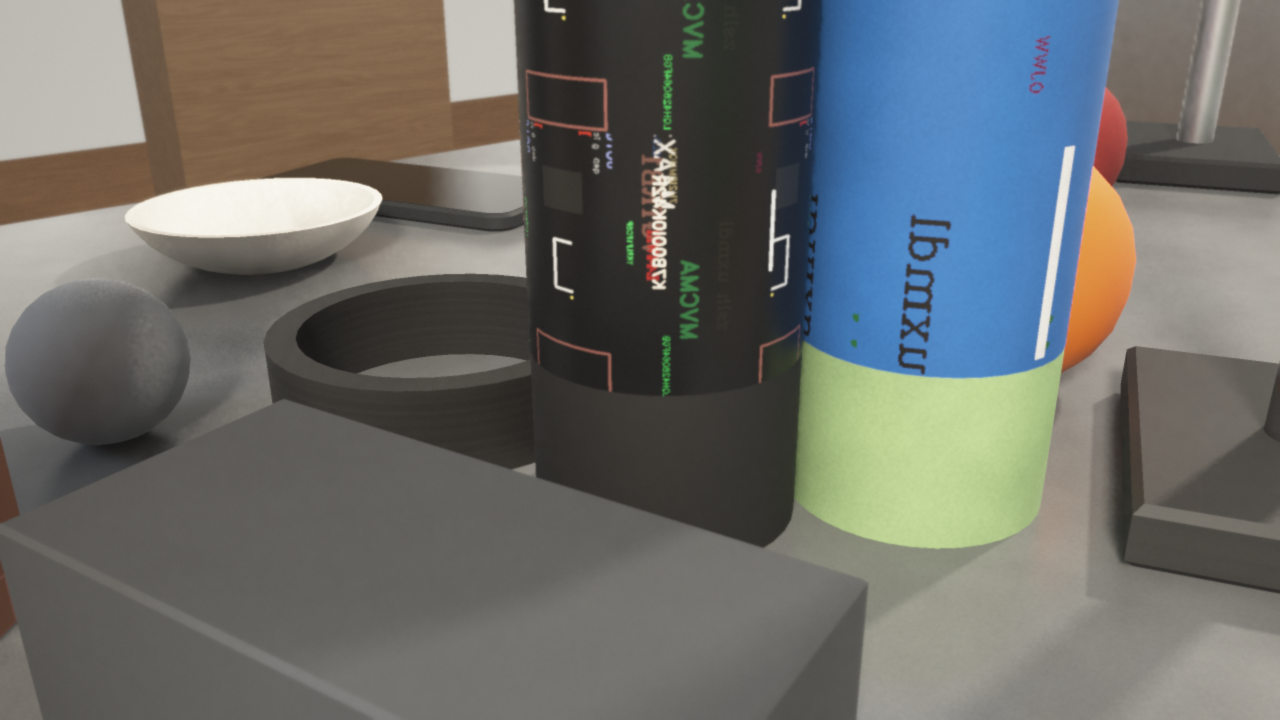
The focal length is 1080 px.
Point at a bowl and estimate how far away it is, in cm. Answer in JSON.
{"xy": [253, 217], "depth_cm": 46.5}
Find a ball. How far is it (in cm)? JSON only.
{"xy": [97, 361], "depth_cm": 25.9}
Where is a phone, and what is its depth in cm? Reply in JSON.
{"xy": [429, 192], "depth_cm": 51.1}
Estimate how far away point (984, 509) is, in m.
0.231
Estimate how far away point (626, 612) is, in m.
0.145
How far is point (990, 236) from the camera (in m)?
0.207
